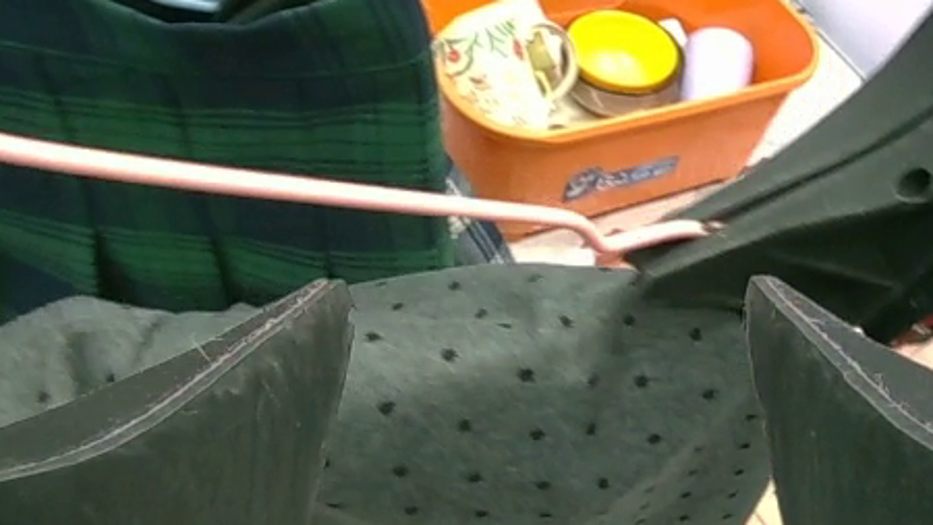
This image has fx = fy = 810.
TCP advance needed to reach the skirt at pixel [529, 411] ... 0.025 m
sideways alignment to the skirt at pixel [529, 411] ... left 0.007 m
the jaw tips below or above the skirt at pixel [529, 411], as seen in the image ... above
